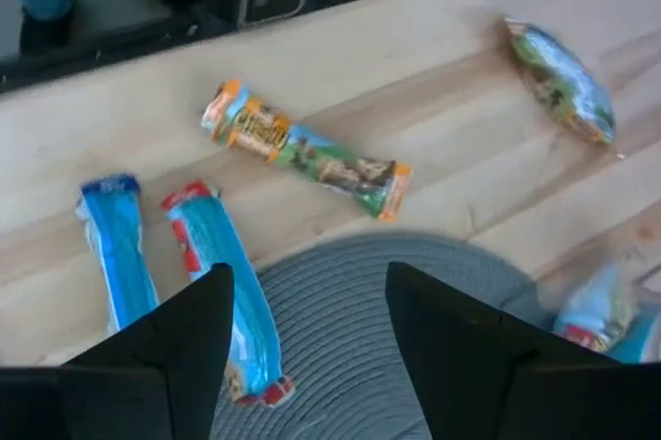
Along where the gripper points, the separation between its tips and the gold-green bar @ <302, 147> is 13.6 cm.
